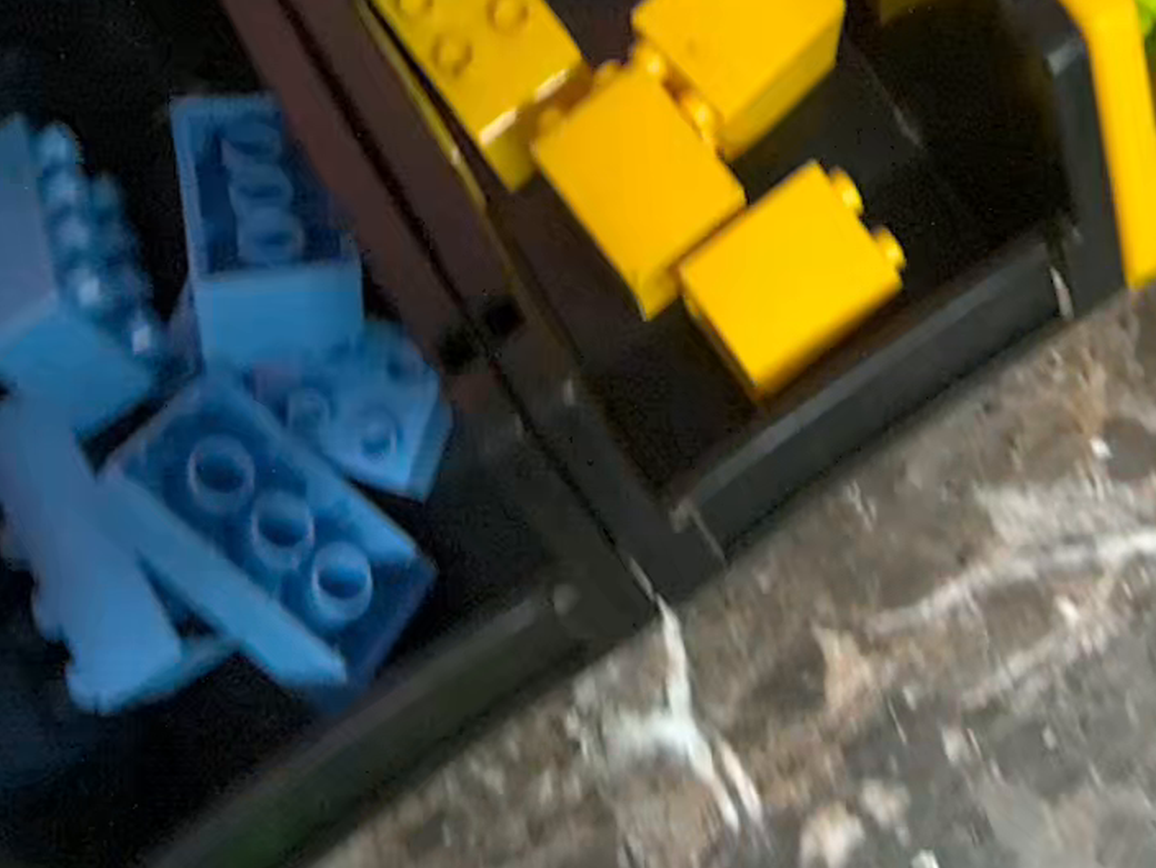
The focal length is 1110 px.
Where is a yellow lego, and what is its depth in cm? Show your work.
Position in the image: (794, 274)
Opposite edges: (712, 340), (861, 222)
Size in pixels = √((861 - 712)² + (340 - 222)²) = 190 px
Actual size ≈ 4.1 cm
Depth = focal length × actual size / size in pixels = 1110 × 4.1 / 190 = 24.0 cm
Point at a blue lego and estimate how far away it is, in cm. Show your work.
Position in the image: (50, 261)
Opposite edges: (0, 127), (93, 430)
Size in pixels = √((93 - 0)² + (430 - 127)²) = 317 px
Actual size ≈ 6.9 cm
Depth = focal length × actual size / size in pixels = 1110 × 6.9 / 317 = 24.2 cm
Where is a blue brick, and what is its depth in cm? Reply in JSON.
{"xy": [269, 255], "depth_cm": 22.6}
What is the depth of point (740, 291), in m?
0.24
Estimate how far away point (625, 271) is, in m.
0.24
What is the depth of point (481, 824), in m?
0.25
